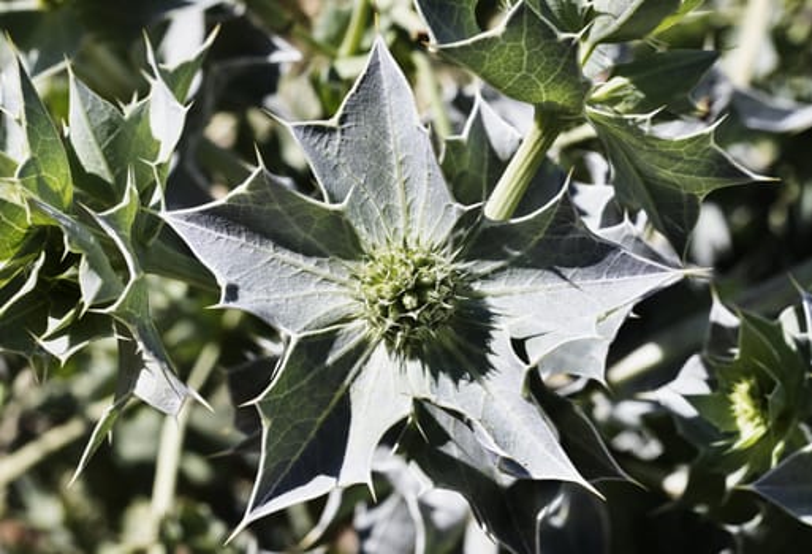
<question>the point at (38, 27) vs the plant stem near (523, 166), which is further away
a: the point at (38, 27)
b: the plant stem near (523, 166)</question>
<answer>a</answer>
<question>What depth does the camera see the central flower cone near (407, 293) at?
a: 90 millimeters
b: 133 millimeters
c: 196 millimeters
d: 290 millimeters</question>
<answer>d</answer>
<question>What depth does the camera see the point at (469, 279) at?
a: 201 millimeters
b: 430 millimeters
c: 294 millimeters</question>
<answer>c</answer>
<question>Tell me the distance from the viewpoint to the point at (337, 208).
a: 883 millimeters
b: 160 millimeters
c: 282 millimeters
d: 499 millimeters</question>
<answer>c</answer>
